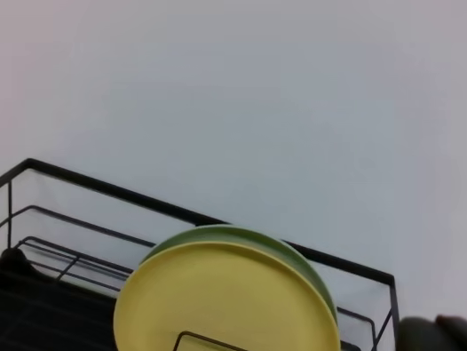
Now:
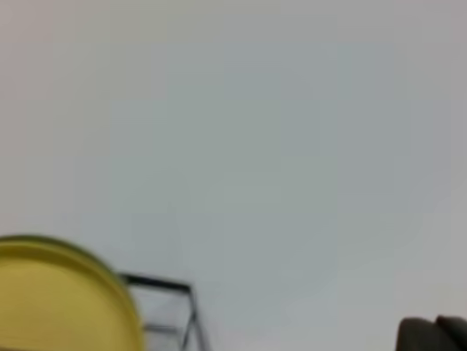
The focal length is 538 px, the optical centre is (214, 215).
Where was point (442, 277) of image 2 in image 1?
out of view
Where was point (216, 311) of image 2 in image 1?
[420, 309]
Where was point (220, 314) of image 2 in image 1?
[424, 312]
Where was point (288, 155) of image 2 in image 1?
out of view
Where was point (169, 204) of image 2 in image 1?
[383, 195]
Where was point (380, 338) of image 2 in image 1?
out of view
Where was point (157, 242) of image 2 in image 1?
[364, 231]
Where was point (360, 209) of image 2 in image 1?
out of view
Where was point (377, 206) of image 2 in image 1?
out of view
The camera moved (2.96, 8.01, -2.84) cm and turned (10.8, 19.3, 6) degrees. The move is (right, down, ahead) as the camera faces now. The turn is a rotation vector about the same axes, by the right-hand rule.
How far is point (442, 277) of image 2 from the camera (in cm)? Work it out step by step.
Match in image 1: out of view, so can't triangulate
Estimated depth ≈ 59.0 cm
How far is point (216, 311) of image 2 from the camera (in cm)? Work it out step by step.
Match in image 1: (420, 309)
Lens distortion: small
Corrected for the turn = (420, 309) rotated by (-10.8, -19.3, -6) degrees = (248, 396)
Shift in y = 396 - 311 = 85 px
Pixels from centre = 396 - 215 = 181 px
Depth = (focal length * move down - pixels from centre * move ahead) / shift = (538 * 8.01 - 181 * (-2.84)) / 85 = (4309.38 - (-514.04)) / 85 = 4823.42 / 85 = 56.7 cm
